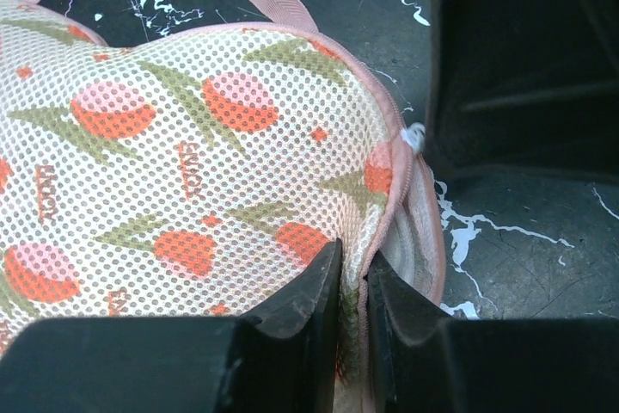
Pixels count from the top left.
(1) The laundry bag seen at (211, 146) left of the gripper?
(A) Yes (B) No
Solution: (A) Yes
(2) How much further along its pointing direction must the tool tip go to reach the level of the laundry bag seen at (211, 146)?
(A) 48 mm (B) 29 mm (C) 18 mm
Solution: (B) 29 mm
